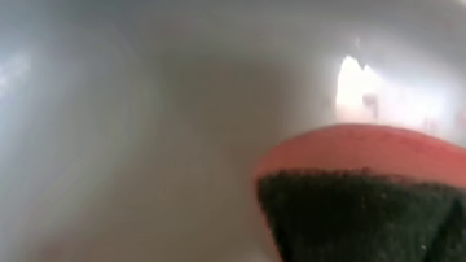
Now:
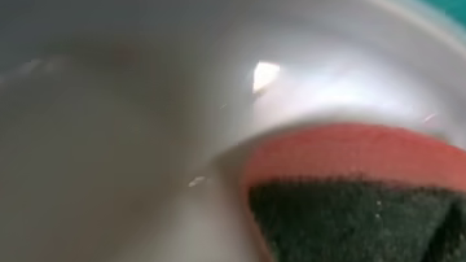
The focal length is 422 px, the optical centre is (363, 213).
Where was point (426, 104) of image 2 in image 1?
[464, 113]
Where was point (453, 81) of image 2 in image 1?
out of view
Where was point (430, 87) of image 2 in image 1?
out of view
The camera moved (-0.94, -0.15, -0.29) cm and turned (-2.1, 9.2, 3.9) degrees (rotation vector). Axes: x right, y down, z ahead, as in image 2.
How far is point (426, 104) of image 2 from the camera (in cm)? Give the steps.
Same point in image 1: (464, 113)
Lens distortion: small
With the camera's turn undone = (464, 113) rotated by (2.1, -9.2, -3.9) degrees = (388, 95)
Parallax in x = 388 - 426 = -38 px
Pixels from centre = 388 - 363 = 25 px
Depth = (focal length * move right - pixels from centre * move ahead) / parallax = (422 * (-0.94) - 25 * (-0.29)) / (-38) = (-396.68 - (-7.25)) / (-38) = -389.43 / (-38) = 10.2 cm
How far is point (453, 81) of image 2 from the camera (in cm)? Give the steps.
Same point in image 1: out of view, so can't triangulate
Depth by eye ≈ 10.3 cm
